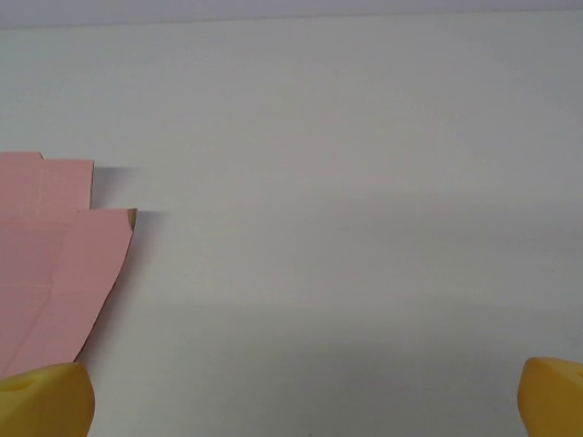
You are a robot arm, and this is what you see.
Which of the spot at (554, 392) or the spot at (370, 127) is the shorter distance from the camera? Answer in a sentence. Between the spot at (370, 127) and the spot at (554, 392), the nearer to the camera turns out to be the spot at (554, 392).
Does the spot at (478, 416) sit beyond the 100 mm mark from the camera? yes
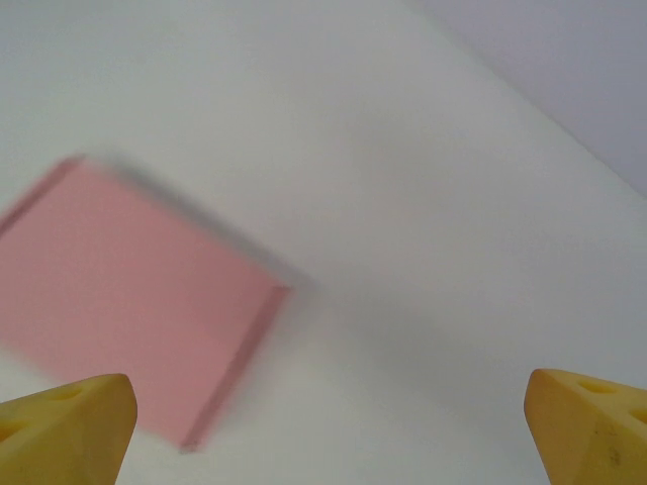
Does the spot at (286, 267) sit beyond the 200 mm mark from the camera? yes
